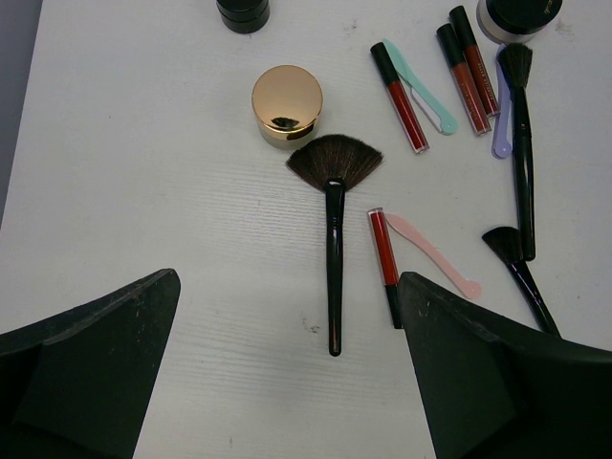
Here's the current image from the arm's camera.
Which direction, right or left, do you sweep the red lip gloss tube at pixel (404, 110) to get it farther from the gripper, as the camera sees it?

Right.

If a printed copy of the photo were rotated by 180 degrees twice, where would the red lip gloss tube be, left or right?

Right.

